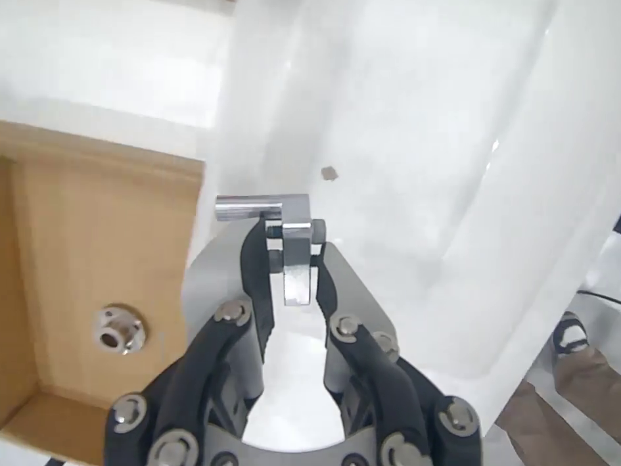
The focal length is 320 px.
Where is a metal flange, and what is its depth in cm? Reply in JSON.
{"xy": [119, 328], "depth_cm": 31.5}
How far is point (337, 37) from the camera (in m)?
0.213
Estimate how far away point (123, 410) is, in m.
0.074
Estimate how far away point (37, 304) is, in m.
0.319
